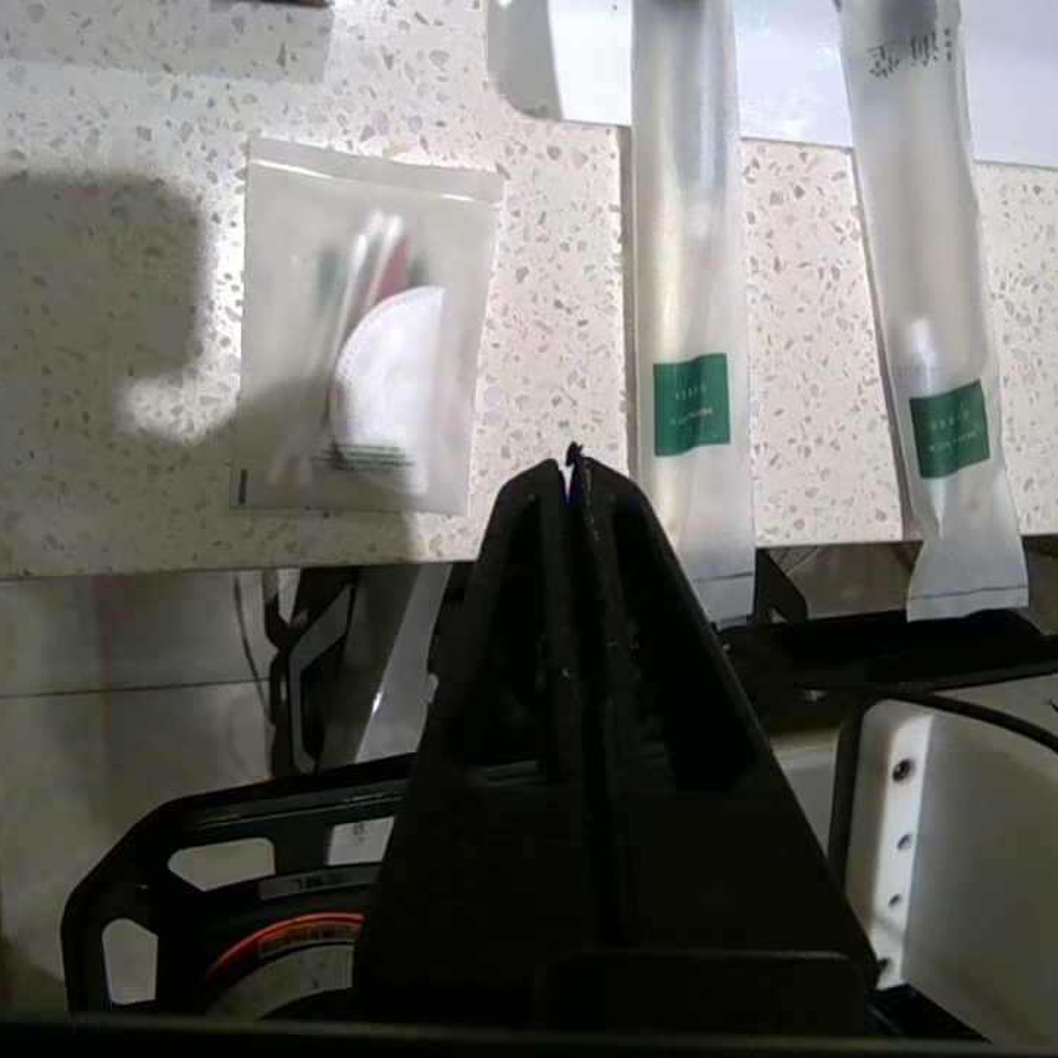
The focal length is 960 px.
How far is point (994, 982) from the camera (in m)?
0.38
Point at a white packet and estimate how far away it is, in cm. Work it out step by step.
Position in the image: (902, 56)
Edge pixels: (877, 311), (987, 298)
Size in the image = sqrt((987 - 877)^2 + (311 - 298)^2) = 111 px
Physical size ≈ 3.4 cm
Depth = focal length * physical size / size in the image = 960 * 3.4 / 111 = 29.4 cm
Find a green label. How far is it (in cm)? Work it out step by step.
Position in the image: (686, 384)
Edge pixels: (687, 362), (692, 447)
Size in the image = sqrt((692 - 687)^2 + (447 - 362)^2) = 85 px
Physical size ≈ 2.6 cm
Depth = focal length * physical size / size in the image = 960 * 2.6 / 85 = 29.4 cm
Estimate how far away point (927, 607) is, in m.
0.34
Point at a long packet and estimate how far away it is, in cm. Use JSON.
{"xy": [686, 149], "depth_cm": 27.0}
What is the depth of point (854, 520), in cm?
33.2
